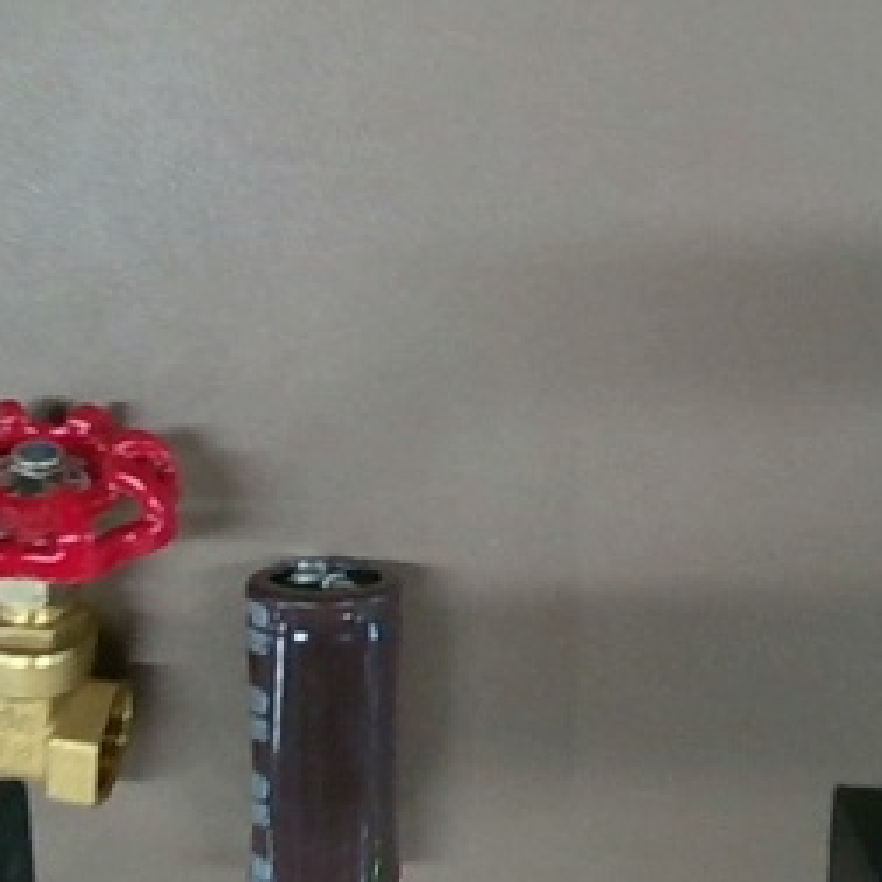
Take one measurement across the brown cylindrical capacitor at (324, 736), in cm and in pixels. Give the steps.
Real size ≈ 2.6 cm
Opposite edges: (253, 736), (393, 736)
Size in the image = 393 − 253 = 140 px
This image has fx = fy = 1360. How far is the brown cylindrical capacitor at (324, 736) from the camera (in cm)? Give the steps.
Distance = focal length × real size / size in the image = 1360 × 2.6 / 140 = 25.3 cm
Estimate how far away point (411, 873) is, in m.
0.280
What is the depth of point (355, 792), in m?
0.250
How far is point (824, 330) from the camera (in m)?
0.269
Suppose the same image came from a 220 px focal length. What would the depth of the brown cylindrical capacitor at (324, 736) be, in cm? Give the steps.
Distance = focal length × real size / size in the image = 220 × 2.6 / 140 = 4.1 cm
